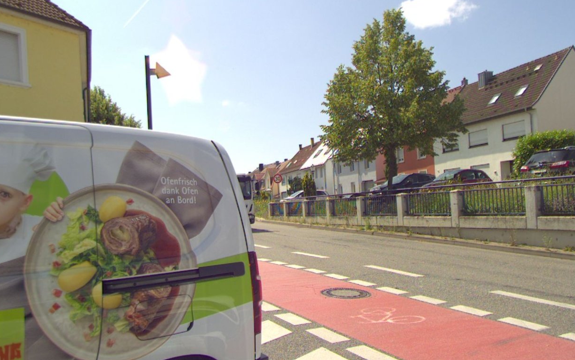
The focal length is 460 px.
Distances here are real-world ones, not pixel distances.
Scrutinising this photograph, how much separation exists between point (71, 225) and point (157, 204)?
39 centimetres

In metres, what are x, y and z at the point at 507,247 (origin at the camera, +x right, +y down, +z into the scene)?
(6.04, 1.79, 13.18)

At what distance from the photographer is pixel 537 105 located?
37354 millimetres

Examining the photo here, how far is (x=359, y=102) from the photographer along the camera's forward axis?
20291mm

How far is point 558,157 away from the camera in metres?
15.7

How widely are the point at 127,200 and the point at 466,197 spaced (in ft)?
48.3

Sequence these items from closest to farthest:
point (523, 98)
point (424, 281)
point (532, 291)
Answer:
point (532, 291), point (424, 281), point (523, 98)

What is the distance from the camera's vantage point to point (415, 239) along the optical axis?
15.4m

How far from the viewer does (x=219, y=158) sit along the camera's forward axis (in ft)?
7.89

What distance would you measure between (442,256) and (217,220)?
9933 mm

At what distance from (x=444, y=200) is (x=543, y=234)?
12.0ft

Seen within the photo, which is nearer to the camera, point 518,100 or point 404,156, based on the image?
point 518,100

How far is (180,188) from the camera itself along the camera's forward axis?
221cm

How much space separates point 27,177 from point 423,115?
19.9m

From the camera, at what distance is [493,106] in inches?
1605

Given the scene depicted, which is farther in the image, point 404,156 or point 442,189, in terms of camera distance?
point 404,156

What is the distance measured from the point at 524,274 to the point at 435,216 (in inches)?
280

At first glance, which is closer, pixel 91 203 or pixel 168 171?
pixel 91 203

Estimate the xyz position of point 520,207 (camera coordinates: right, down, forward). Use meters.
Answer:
(6.67, 0.76, 13.83)

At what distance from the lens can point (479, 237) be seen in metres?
14.2

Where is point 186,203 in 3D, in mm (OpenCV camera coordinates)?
(-495, 112, 2232)

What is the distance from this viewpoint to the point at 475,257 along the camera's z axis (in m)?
11.1

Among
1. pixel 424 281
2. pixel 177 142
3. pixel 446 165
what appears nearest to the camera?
pixel 177 142
